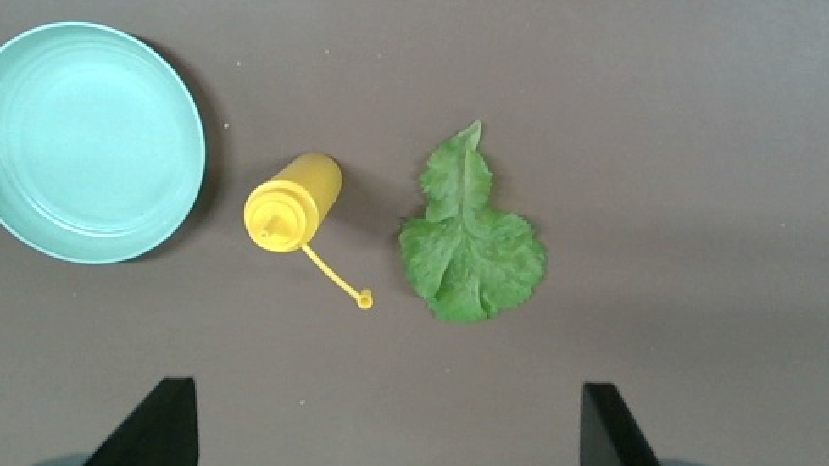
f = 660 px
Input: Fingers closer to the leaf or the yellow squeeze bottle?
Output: The yellow squeeze bottle.
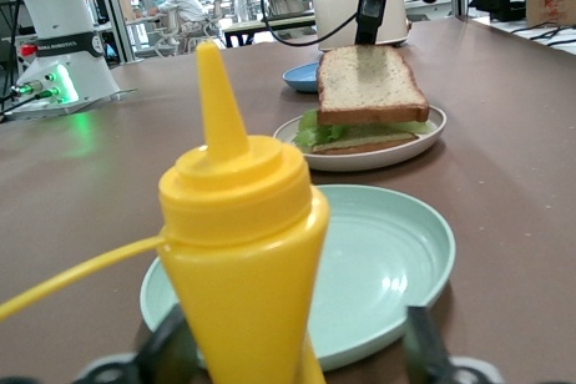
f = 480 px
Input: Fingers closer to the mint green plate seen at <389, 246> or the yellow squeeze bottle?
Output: The yellow squeeze bottle.
